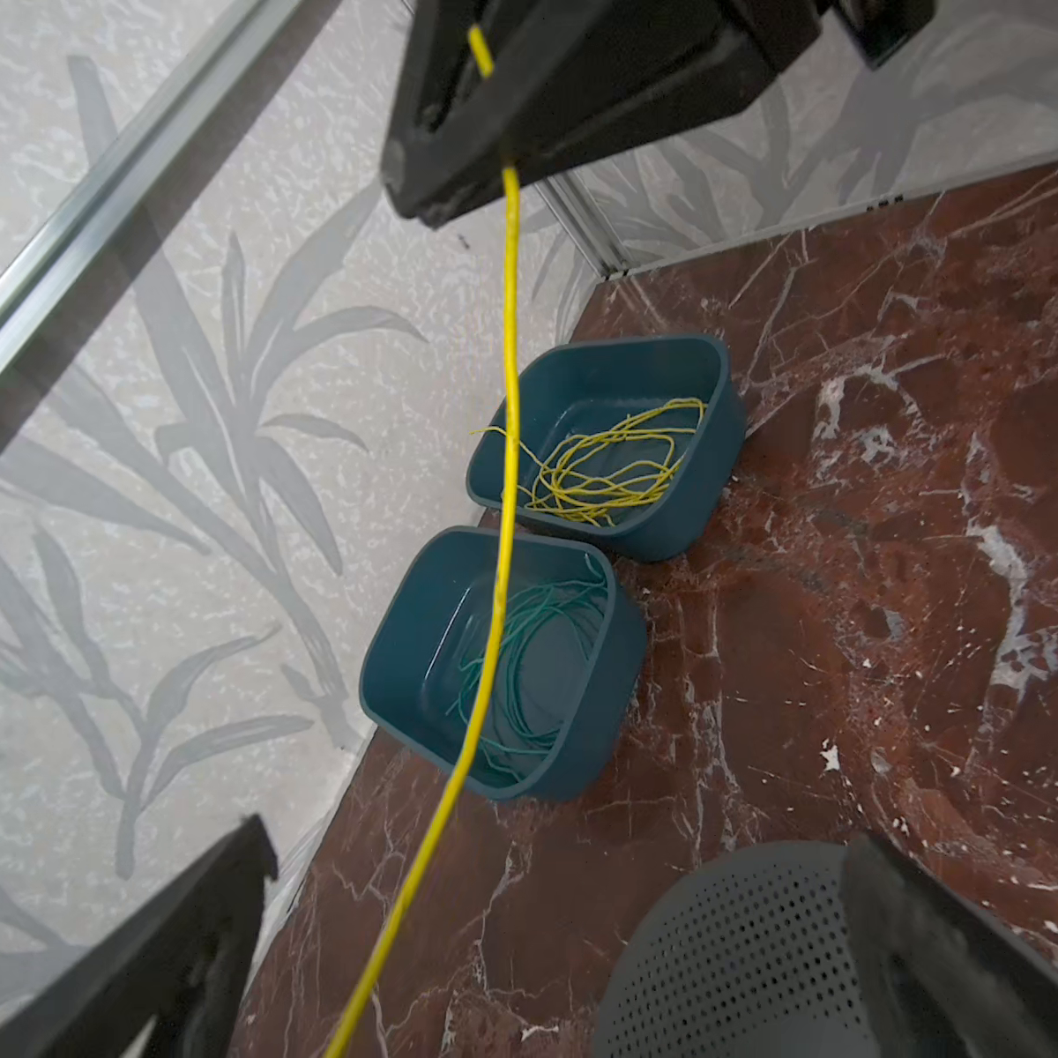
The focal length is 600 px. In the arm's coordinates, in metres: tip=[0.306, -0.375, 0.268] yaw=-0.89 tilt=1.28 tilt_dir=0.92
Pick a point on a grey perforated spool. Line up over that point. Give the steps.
Grey perforated spool: at (734, 972)
Spot straight below the gripper: (926, 1006)
Error right in the image ≈ -0.052 m
Error up in the image ≈ 0.009 m
Image right, in the arm's axes = (cos(yaw), sin(yaw)) = (cos(-0.89), sin(-0.89)) = (0.629, -0.777)
Image up, in the arm's axes = (-sin(yaw), cos(yaw)) = (0.777, 0.629)
Move = error right × image right + error up × image up = -0.052 × (0.629, -0.777) + 0.009 × (0.777, 0.629) = (-0.026, 0.046) m
Target = tip + move = (0.306, -0.375) + (-0.026, 0.046) = (0.280, -0.329) m
Length of the move = √((-0.026)² + 0.046²) = 0.053 m
Lined up before the move (within 0.02 m)? 0.053 ≥ 0.02, so no
